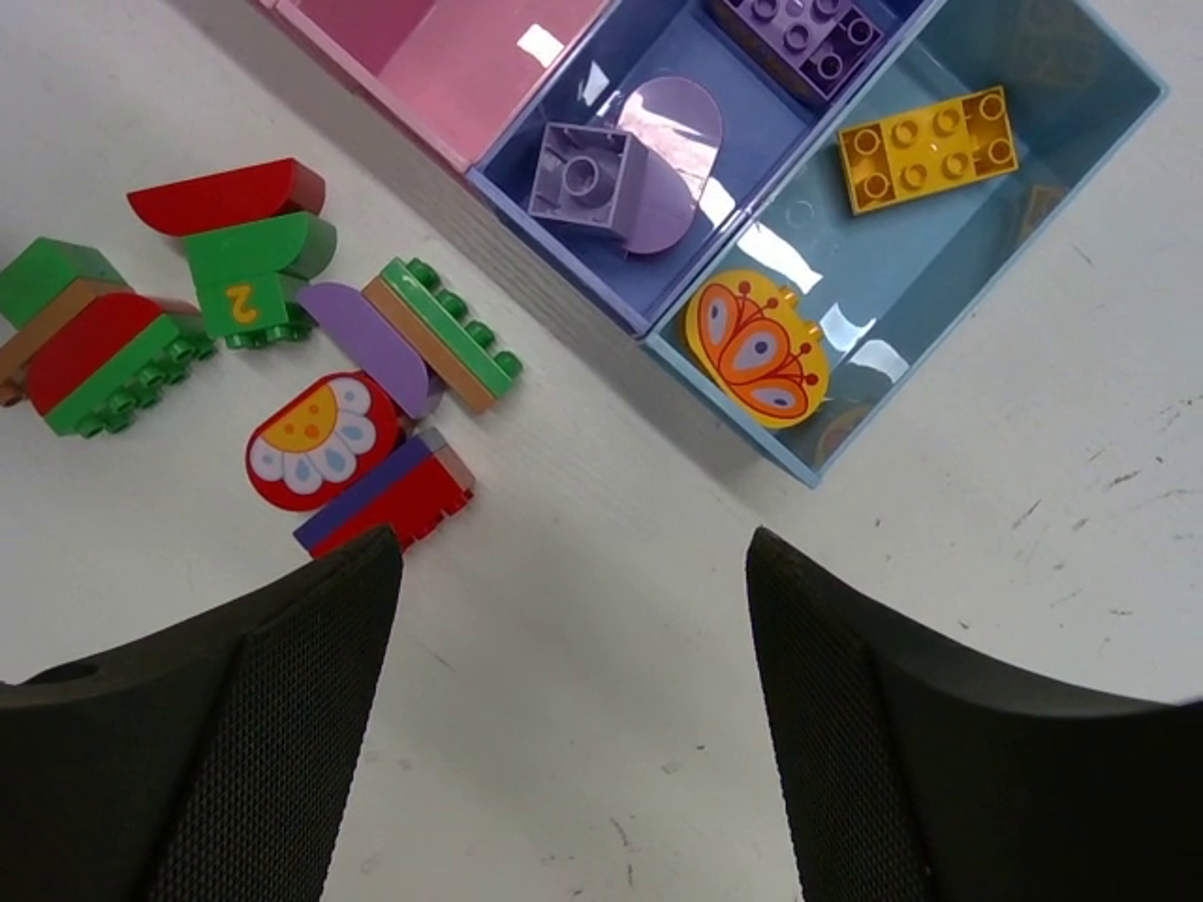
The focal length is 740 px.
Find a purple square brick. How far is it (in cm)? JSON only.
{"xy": [585, 179], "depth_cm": 25.3}
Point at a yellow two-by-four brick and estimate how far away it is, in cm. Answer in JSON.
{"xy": [925, 149], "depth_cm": 27.5}
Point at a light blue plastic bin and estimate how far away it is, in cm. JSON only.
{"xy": [940, 264], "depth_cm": 29.0}
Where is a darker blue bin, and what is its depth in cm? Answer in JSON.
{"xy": [762, 141], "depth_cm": 29.3}
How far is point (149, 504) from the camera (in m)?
0.314
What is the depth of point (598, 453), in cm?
31.4
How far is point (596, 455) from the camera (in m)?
0.314
